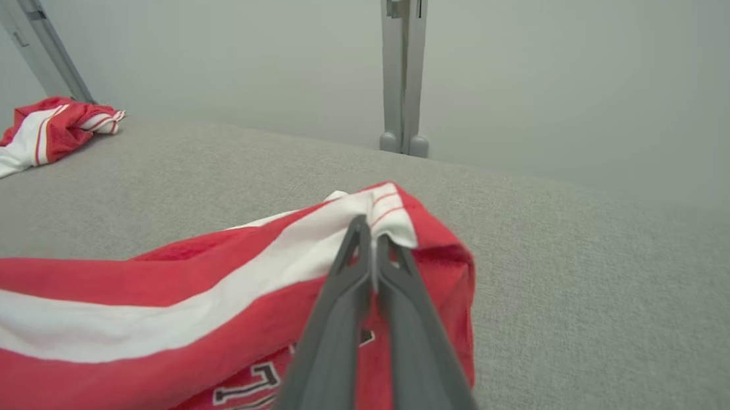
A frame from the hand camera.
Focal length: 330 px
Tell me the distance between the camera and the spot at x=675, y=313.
0.235 m

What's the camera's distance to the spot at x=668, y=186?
0.577 m

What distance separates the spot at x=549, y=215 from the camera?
0.318 m

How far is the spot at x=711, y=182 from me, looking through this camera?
0.546 m

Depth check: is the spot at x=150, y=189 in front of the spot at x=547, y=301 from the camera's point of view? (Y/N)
N

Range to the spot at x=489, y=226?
0.305 m

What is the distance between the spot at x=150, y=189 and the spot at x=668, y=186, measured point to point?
0.822 m

